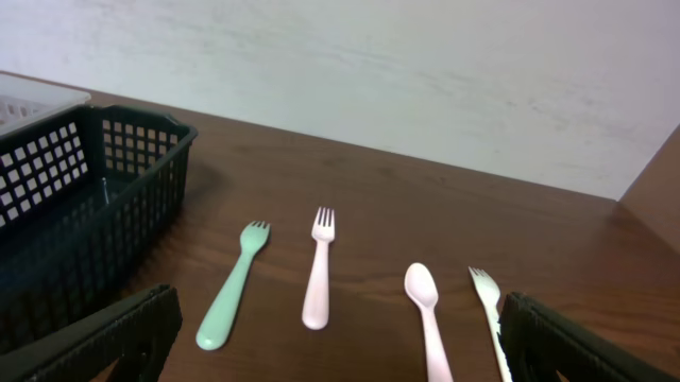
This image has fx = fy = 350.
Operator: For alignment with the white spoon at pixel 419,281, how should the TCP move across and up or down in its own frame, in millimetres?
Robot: Right: 80 millimetres, down: 153 millimetres.
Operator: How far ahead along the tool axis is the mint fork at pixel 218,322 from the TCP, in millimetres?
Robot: Approx. 124 millimetres.
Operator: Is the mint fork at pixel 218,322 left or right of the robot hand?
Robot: Left.
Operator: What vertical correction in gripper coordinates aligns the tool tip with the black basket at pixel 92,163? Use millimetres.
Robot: Down: 57 millimetres.
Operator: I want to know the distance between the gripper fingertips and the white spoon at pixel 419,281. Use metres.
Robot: Approx. 0.26 metres.
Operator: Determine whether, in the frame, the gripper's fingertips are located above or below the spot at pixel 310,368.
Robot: Above.
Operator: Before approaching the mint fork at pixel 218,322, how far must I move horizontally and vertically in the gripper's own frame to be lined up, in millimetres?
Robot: Left: 91 millimetres, down: 130 millimetres.
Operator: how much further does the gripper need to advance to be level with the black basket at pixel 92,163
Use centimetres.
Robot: Approx. 27 centimetres.
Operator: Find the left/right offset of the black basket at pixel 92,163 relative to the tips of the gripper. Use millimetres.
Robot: Left: 265 millimetres.
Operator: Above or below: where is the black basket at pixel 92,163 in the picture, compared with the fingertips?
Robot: Above.
